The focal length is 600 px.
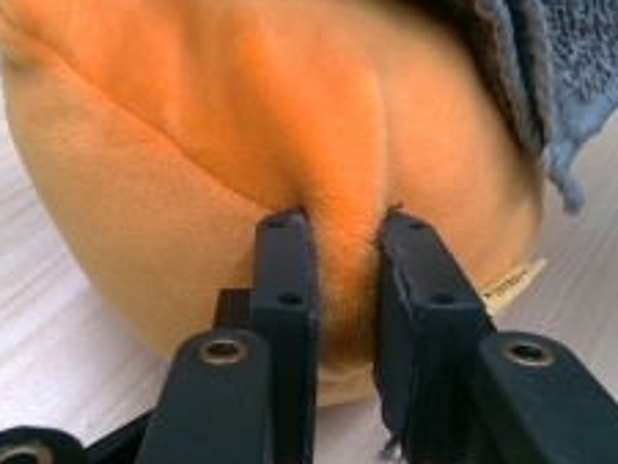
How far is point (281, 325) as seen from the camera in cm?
7.6

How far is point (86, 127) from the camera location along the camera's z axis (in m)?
0.100

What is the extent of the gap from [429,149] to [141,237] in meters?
0.055

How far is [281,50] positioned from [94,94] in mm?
35

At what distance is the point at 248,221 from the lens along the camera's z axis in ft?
0.328

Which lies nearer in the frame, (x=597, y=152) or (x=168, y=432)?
(x=168, y=432)

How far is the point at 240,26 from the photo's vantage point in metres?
0.112

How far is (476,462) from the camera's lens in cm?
7.5

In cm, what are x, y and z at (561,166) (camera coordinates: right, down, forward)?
(5.6, -1.5, 13.4)

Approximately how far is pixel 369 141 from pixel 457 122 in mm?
34

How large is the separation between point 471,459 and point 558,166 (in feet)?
0.261

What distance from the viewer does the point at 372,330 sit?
0.321ft

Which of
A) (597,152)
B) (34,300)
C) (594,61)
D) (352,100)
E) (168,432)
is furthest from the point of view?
(597,152)

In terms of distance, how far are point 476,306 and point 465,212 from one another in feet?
0.121

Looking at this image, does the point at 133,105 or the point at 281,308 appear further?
the point at 133,105

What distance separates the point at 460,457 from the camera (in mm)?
80

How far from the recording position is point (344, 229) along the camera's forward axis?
9.5cm

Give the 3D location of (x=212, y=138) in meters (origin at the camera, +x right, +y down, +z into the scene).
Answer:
(-0.019, -0.018, 0.116)

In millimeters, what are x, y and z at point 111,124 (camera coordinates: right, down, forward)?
(-36, -19, 105)

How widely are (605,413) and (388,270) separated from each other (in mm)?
36

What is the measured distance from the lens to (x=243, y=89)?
112 mm

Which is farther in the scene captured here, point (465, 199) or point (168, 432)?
point (465, 199)

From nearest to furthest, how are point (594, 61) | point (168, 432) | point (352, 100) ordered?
1. point (168, 432)
2. point (352, 100)
3. point (594, 61)
